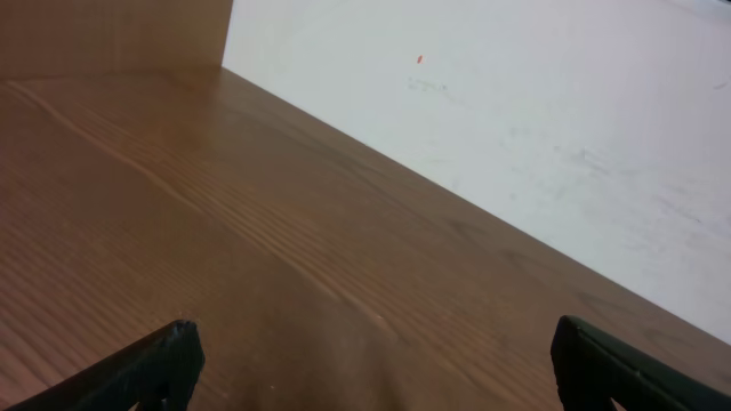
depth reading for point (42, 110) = 0.403 m
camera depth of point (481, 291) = 0.429 m
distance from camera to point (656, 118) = 0.481 m
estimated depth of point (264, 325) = 0.287 m
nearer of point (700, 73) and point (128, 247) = point (128, 247)
